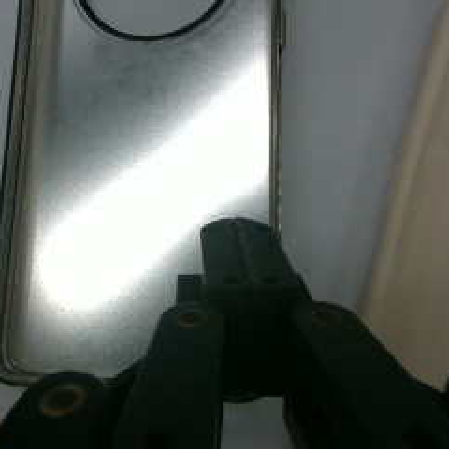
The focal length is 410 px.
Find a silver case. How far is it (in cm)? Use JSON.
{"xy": [141, 156], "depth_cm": 12.2}
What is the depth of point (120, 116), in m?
0.125
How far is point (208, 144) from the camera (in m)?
0.121
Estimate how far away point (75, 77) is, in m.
0.129
